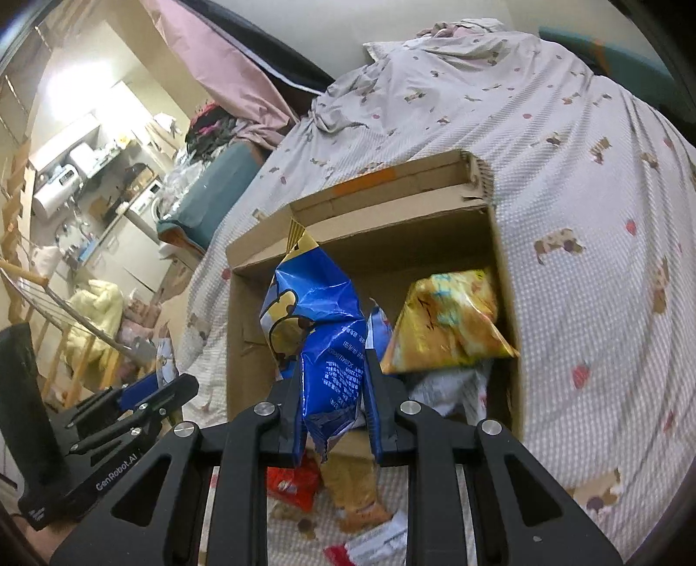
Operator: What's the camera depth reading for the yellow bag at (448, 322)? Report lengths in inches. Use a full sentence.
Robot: The photo places the yellow bag at (448, 322) at a depth of 6.9 inches.
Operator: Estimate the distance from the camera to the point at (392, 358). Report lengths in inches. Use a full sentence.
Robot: The photo places the point at (392, 358) at a depth of 7.8 inches.
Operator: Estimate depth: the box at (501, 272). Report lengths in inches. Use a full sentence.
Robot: The range from the camera to the box at (501, 272) is 6.6 inches.
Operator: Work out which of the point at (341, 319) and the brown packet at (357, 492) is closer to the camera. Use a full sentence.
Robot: Comparing how far the point at (341, 319) and the brown packet at (357, 492) are from the camera, the nearer is the point at (341, 319).
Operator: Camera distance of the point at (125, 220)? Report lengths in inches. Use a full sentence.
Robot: From the viewpoint of this photo, the point at (125, 220) is 76.8 inches away.
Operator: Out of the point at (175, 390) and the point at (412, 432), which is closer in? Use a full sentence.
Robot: For the point at (175, 390) versus the point at (412, 432), closer to the camera is the point at (412, 432).
